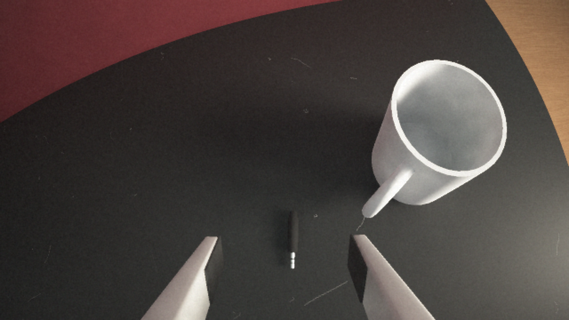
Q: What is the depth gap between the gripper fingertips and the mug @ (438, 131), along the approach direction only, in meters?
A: 0.136 m more.
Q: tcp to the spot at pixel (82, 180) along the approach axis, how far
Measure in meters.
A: 0.178 m more.
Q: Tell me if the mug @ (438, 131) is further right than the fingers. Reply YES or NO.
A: YES
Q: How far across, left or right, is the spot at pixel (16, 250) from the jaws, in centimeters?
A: Maybe 39.2 cm to the left.
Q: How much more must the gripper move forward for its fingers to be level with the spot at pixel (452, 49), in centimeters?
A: Something like 19.0 cm.
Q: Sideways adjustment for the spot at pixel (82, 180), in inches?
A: From here, 9.7 in to the left.
